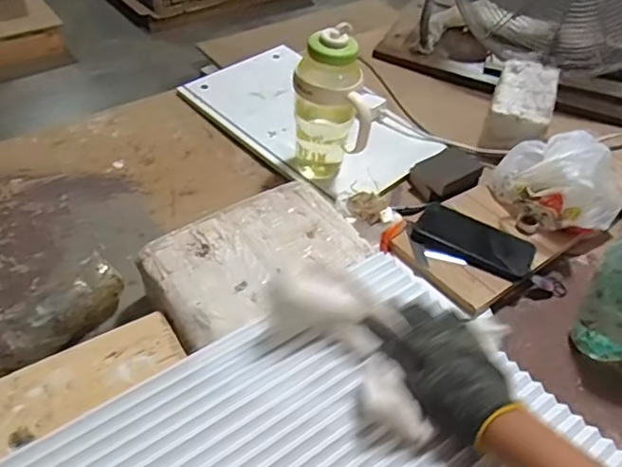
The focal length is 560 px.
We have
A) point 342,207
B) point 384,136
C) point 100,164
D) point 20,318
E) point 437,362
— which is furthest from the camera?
point 384,136

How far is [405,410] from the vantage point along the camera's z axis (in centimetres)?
52.2

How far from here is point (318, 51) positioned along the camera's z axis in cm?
82.0

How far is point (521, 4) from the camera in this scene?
115.5 cm

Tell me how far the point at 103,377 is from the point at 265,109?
642 millimetres

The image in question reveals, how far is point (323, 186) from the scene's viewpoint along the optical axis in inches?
36.90

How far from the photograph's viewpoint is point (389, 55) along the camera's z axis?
1215mm

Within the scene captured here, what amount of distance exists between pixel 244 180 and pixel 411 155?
0.297 meters

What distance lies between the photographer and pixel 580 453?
447 millimetres

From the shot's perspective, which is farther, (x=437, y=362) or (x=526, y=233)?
(x=526, y=233)

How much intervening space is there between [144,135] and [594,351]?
79.1cm

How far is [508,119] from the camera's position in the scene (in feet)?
3.275

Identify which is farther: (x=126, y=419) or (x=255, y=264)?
(x=255, y=264)

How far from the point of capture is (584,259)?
85.3 centimetres

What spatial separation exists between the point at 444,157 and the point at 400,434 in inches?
23.95

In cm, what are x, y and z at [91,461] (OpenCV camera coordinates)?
(-20.9, 21.7, 53.7)

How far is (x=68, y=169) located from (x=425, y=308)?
62.0 centimetres

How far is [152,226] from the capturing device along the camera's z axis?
87.9 centimetres

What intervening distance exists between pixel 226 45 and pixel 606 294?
82.26 inches

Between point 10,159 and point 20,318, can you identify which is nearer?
point 20,318

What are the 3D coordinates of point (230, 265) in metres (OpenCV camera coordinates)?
(-0.099, 0.039, 0.699)

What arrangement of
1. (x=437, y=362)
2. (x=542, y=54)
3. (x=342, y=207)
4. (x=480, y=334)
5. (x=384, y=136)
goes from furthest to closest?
1. (x=542, y=54)
2. (x=384, y=136)
3. (x=342, y=207)
4. (x=480, y=334)
5. (x=437, y=362)

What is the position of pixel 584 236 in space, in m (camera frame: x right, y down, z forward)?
(0.412, 0.005, 0.850)
